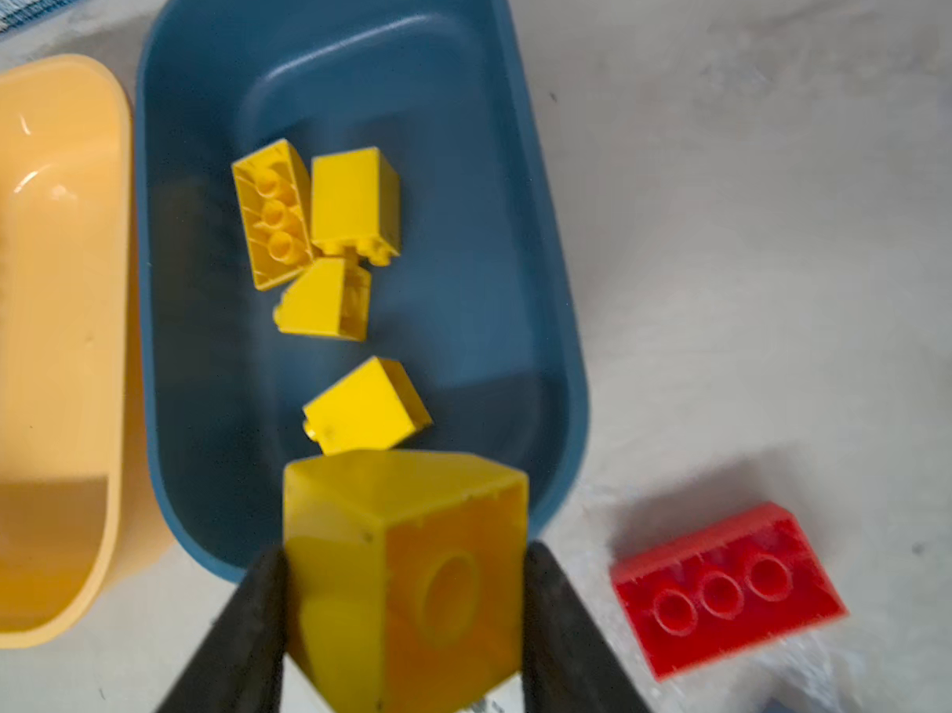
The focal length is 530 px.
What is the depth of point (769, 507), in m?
0.19
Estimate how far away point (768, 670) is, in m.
0.19
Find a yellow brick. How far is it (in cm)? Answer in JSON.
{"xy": [402, 523], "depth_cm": 7.3}
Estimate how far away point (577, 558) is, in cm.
21.3
